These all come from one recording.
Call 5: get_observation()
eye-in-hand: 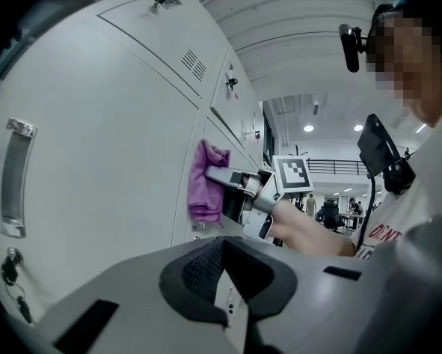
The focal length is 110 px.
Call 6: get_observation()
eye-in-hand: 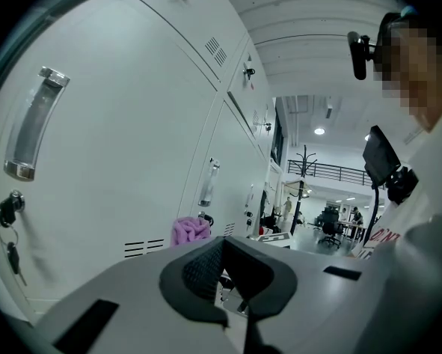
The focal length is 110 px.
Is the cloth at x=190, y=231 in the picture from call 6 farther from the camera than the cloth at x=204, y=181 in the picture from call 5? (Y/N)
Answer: N
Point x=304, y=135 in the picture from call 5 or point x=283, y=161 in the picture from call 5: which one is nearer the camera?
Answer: Point x=283, y=161 in the picture from call 5
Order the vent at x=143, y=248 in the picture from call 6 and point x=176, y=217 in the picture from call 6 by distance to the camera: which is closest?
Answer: The vent at x=143, y=248 in the picture from call 6
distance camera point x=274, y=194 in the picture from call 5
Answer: 15.7 cm
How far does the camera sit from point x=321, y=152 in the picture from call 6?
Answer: 467.4 cm
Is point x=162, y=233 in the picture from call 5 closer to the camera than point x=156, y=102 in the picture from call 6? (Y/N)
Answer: N
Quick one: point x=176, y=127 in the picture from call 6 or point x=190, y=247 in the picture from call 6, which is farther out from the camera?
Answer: Point x=176, y=127 in the picture from call 6
